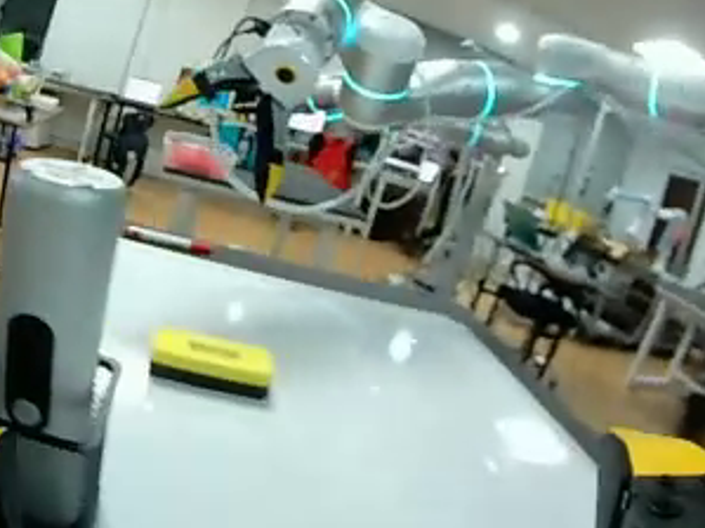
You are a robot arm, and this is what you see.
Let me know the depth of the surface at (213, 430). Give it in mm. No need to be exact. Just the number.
362
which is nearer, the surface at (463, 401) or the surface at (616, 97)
surface at (463, 401)
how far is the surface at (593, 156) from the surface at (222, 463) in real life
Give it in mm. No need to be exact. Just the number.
5375
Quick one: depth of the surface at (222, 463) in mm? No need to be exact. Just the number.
330
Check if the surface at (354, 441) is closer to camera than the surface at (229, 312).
Yep.
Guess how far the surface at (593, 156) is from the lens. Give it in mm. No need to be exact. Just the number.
4820
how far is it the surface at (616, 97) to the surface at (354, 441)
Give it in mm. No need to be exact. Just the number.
683
